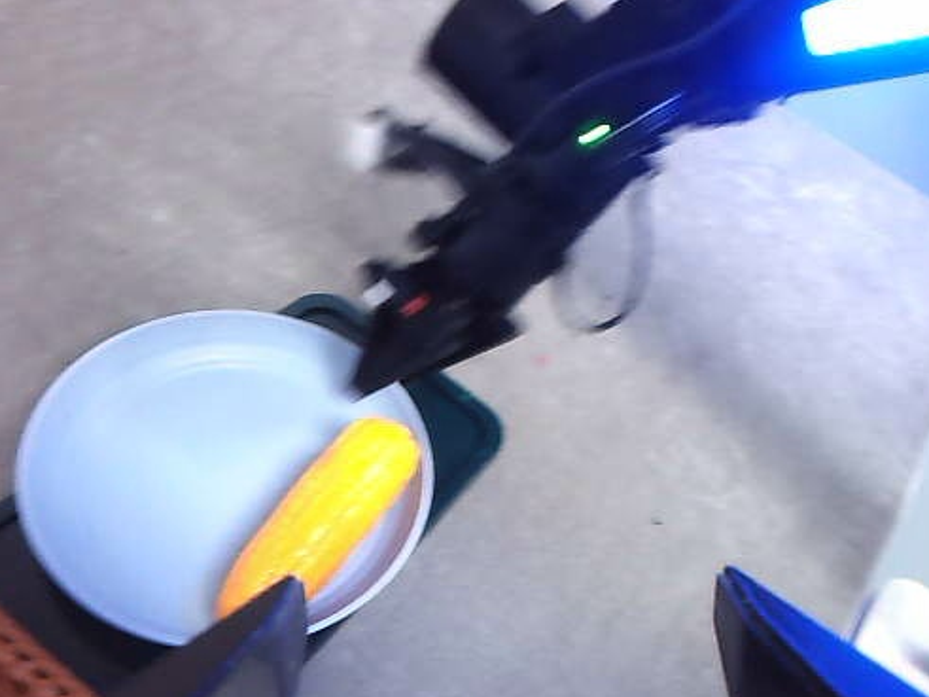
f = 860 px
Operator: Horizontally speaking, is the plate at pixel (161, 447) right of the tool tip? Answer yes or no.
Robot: No.
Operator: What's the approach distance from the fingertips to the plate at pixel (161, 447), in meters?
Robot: 0.331m.
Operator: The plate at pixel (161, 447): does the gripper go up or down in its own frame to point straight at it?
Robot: Down.
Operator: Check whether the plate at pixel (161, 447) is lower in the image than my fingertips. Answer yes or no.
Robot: No.
